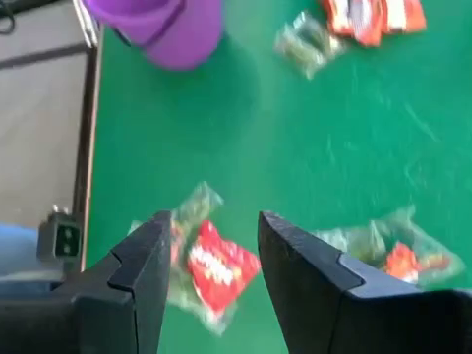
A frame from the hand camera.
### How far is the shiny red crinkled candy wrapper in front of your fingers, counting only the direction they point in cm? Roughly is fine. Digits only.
19

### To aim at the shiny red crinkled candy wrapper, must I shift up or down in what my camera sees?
down

